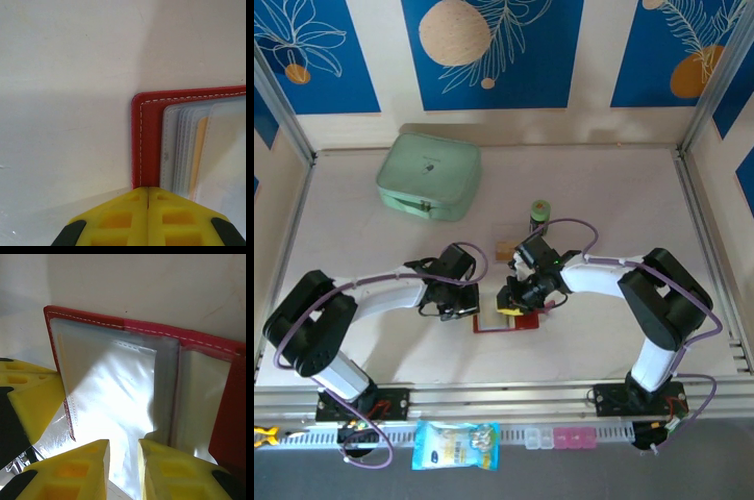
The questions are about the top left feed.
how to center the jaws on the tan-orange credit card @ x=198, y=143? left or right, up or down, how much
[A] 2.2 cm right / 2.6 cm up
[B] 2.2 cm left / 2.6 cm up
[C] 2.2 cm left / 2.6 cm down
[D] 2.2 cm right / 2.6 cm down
[A]

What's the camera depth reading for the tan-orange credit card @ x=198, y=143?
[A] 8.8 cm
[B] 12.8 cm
[A]

